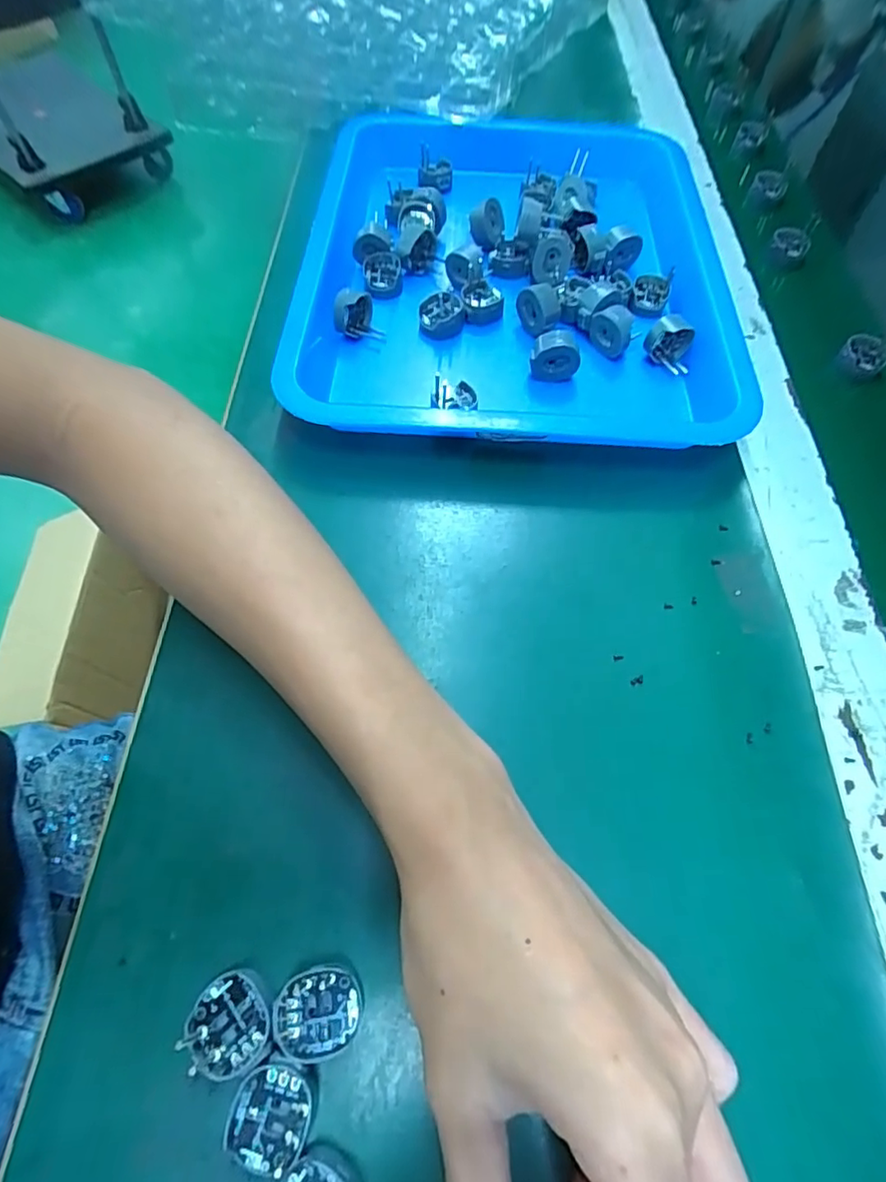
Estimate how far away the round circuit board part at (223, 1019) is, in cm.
18.6
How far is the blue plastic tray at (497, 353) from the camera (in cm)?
38.0
